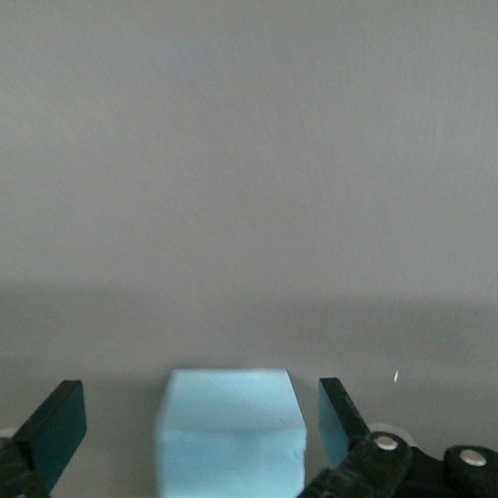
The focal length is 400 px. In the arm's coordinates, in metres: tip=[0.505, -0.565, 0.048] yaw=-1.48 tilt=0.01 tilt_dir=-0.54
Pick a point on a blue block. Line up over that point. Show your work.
Blue block: at (231, 431)
Going straight down, the gripper lands at: (209, 358)
Gap right in the image ≈ 0.011 m
Gap up in the image ≈ -0.012 m
Image right, in the arm's axes = (cos(yaw), sin(yaw)) = (cos(-1.48), sin(-1.48)) = (0.091, -0.996)
Image up, in the arm's axes = (-sin(yaw), cos(yaw)) = (0.996, 0.091)
Move = gap right × image right + gap up × image up = 0.011 × (0.091, -0.996) + (-0.012) × (0.996, 0.091) = (-0.011, -0.012) m
Goal = tip + move = (0.505, -0.565) + (-0.011, -0.012) = (0.494, -0.577) m
Distance to move = √((-0.011)² + (-0.012)²) = 0.016 m
Already lined up (within 0.02 m)? 0.016 < 0.02, so yes
